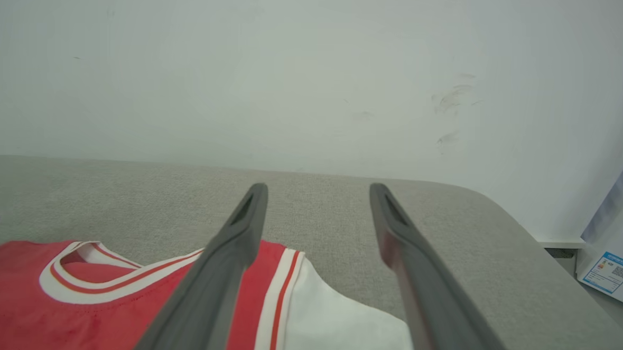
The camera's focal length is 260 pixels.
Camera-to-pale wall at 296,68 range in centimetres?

The depth at the pale wall at 296,68 is 55.2 centimeters.

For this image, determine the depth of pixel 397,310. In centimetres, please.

The z-distance from the camera to pixel 397,310 is 22.4 centimeters.

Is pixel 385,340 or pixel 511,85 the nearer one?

Of pixel 385,340 and pixel 511,85, nearest the camera position is pixel 385,340.

